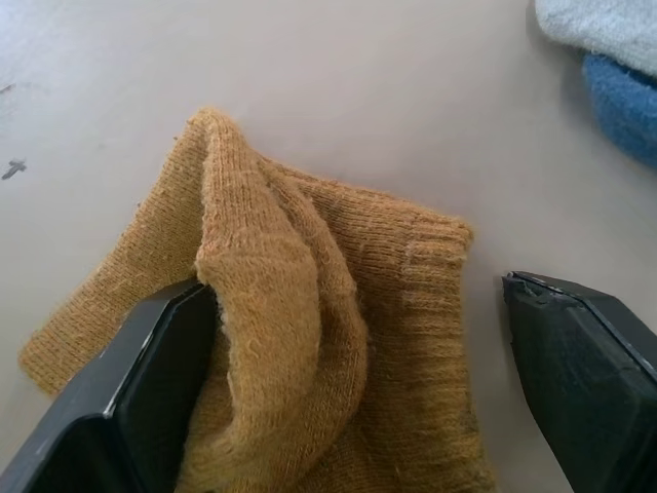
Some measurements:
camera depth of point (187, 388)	7.3 centimeters
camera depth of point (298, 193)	9.5 centimeters
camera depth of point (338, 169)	11.7 centimeters
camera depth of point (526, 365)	8.4 centimeters
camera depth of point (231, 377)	6.8 centimeters
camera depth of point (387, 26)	13.2 centimeters
